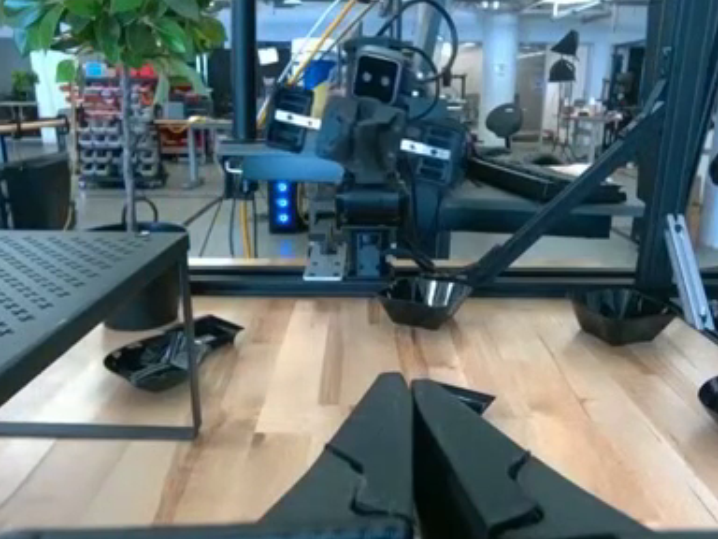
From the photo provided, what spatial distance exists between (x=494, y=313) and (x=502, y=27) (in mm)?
3329

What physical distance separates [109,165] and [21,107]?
58.1cm

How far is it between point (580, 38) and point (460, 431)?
4.011m

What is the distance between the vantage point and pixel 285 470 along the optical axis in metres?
0.408

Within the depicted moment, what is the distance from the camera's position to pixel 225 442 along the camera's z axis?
0.437 m

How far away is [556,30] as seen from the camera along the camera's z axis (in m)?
3.666

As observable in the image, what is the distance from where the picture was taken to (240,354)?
574 mm

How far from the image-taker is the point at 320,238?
0.803 m

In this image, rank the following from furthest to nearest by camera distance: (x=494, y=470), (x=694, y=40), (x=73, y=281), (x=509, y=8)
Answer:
(x=509, y=8) > (x=694, y=40) > (x=73, y=281) > (x=494, y=470)

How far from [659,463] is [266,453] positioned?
0.280 m

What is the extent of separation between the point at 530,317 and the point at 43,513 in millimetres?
504

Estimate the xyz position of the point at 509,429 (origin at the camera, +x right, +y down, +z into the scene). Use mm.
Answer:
(117, 124, 463)

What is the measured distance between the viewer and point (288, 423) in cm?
46.3

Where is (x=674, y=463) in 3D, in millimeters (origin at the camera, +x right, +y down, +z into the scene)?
(225, 138, 423)

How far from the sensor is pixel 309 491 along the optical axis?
0.213ft

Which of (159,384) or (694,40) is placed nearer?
(159,384)

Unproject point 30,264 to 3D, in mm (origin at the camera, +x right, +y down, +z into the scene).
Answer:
(-179, -2, 330)

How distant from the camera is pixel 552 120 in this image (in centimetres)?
362.8

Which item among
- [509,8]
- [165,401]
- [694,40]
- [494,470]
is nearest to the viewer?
[494,470]

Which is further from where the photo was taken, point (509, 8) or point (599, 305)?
point (509, 8)

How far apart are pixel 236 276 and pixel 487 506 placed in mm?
731

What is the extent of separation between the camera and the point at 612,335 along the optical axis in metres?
0.617

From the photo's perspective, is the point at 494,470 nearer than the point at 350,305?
Yes
